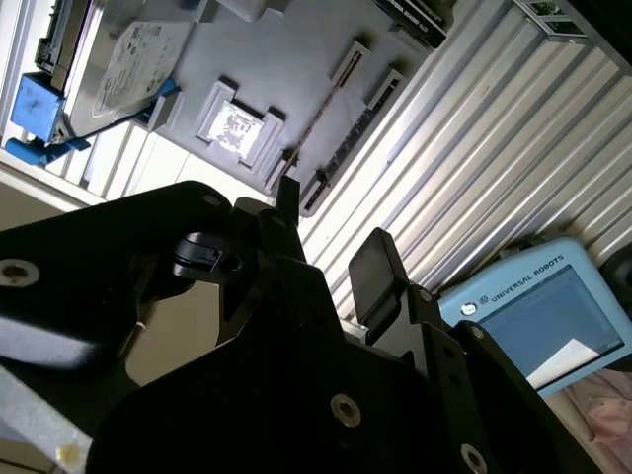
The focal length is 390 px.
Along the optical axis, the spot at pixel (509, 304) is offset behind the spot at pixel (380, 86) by 0.080 meters.
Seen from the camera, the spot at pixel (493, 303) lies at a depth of 0.406 meters.
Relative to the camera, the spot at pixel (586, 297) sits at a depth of 0.411 meters.
